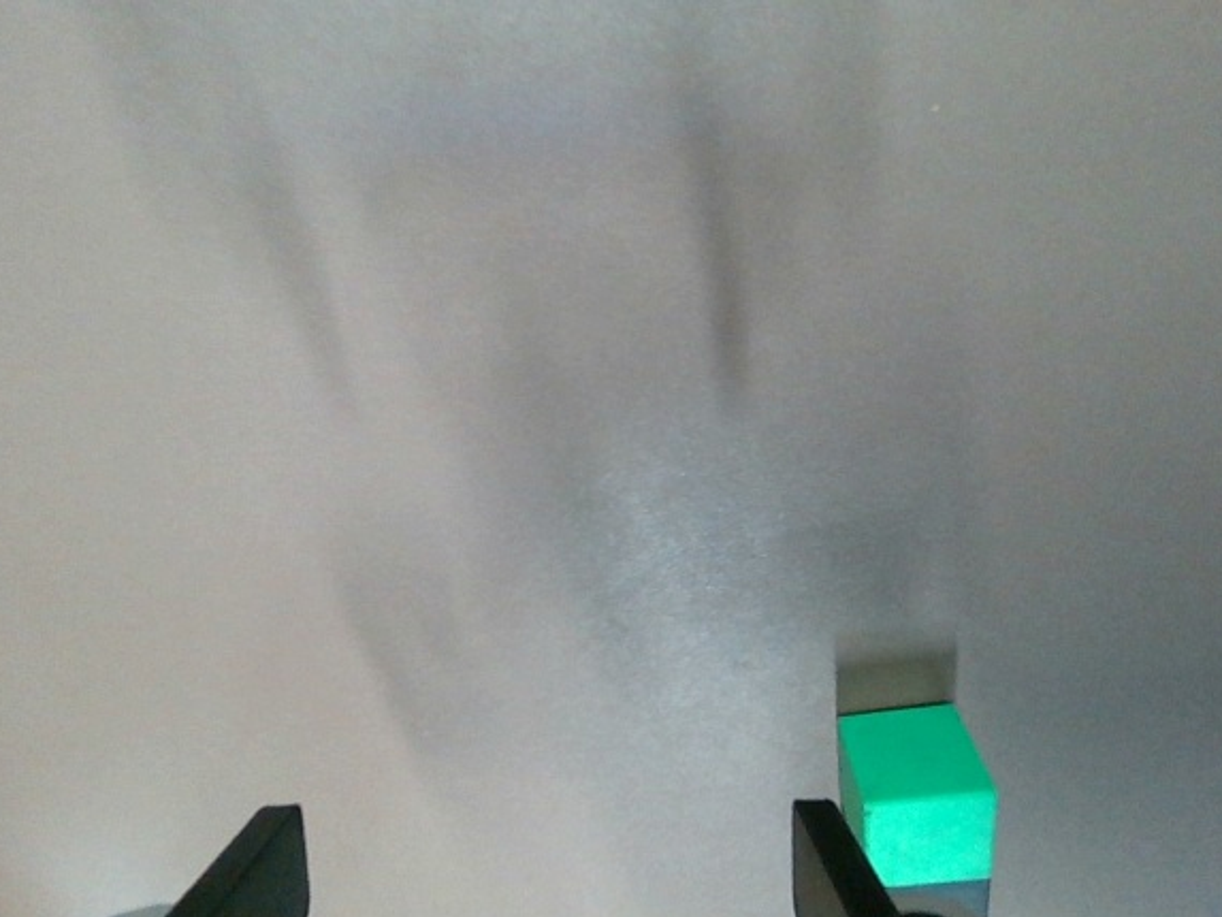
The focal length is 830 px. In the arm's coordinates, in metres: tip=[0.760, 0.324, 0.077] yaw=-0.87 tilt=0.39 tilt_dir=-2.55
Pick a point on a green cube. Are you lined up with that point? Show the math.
Green cube: at (918, 796)
Where the gripper would land: (574, 600)
Offset right in the picture ≈ 0.090 m
Offset up in the picture ≈ -0.034 m
Picture right, in the arm's axes = (cos(yaw), sin(yaw)) = (cos(-0.87), sin(-0.87)) = (0.645, -0.764)
Picture up, in the arm's axes = (-sin(yaw), cos(yaw)) = (0.764, 0.645)
Move = offset right × picture right + offset up × picture up = 0.090 × (0.645, -0.764) + (-0.034) × (0.764, 0.645) = (0.032, -0.091) m
New position = tip + move = (0.760, 0.324) + (0.032, -0.091) = (0.792, 0.233) m
Distance to move = √(0.032² + (-0.091)²) = 0.096 m
Lined up (within 0.02 m)? 0.096 ≥ 0.02, so no
